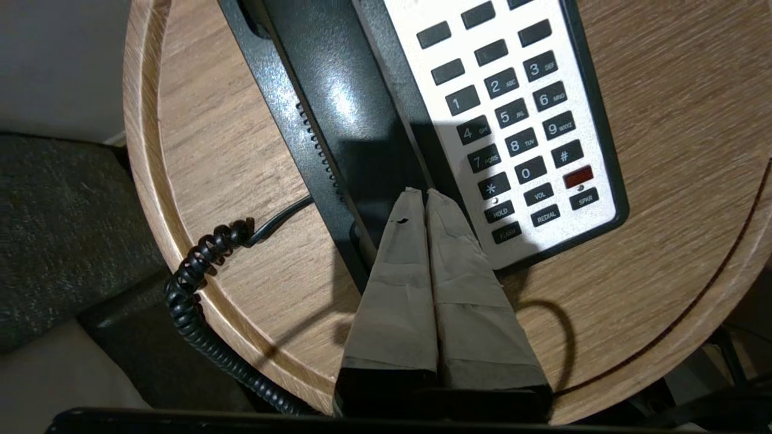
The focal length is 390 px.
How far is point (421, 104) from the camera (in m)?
0.198
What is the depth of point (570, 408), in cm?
24.8
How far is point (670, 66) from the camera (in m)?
0.235
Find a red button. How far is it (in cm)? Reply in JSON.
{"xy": [580, 175], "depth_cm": 21.0}
